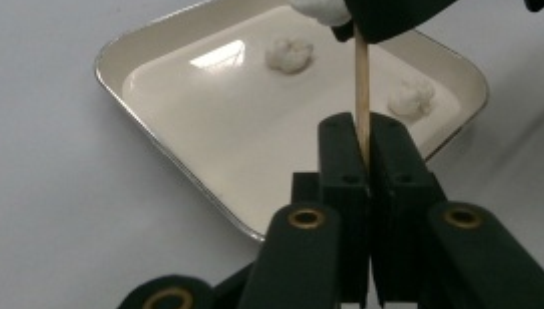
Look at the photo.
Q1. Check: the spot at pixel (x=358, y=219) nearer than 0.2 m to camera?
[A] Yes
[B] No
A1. A

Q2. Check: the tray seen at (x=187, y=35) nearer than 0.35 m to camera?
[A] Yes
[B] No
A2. A

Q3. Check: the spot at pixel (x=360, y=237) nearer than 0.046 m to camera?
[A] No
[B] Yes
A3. A

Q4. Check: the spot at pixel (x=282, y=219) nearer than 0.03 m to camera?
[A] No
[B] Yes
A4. A

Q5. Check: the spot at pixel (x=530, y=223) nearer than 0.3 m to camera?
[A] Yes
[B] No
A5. A

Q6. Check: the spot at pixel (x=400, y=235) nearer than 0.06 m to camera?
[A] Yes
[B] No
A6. B

